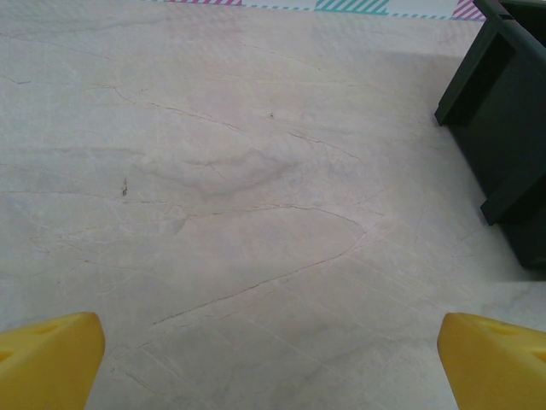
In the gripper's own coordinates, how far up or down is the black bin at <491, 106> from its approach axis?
up by 3.8 centimetres
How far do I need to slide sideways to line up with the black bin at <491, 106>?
right by 13.7 centimetres
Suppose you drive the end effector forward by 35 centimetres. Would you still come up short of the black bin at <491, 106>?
no
